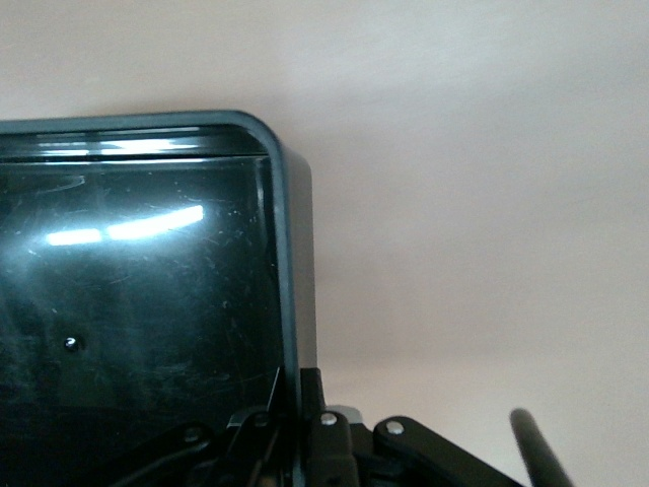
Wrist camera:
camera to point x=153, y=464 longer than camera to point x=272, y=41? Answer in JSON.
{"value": false}
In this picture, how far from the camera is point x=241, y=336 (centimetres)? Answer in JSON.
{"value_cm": 24.5}
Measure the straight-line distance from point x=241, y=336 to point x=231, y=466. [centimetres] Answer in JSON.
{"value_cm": 15.8}
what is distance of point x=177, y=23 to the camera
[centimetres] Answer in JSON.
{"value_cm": 28.6}
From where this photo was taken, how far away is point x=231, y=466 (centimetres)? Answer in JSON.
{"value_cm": 9.0}
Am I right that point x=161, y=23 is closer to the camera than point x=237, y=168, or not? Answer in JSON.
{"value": false}
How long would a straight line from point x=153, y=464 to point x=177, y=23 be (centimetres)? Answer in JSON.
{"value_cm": 29.6}
